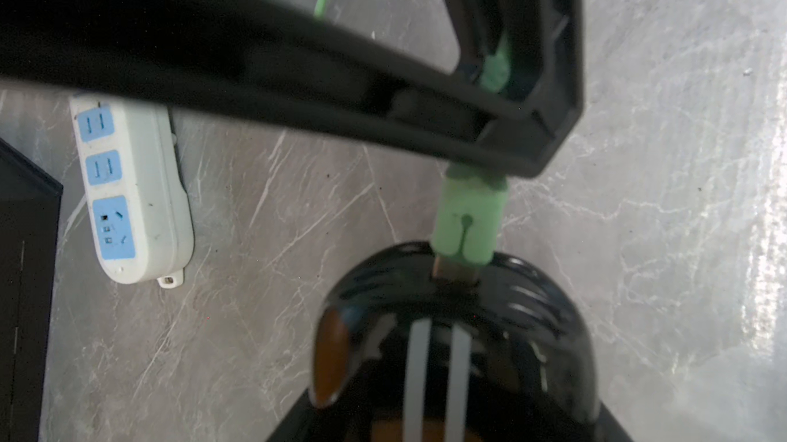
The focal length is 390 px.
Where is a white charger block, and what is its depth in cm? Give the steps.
Location: (138, 209)
Opposite edges: (86, 198), (179, 181)
Span in pixels = sqrt((179 - 86)^2 + (198 - 181)^2) = 95 px
Actual span: about 5.4 cm
Distance = focal length * actual span / span in pixels = 390 * 5.4 / 95 = 22.2 cm
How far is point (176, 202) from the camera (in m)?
0.23
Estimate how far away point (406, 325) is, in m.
0.06
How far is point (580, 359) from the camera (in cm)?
6.5
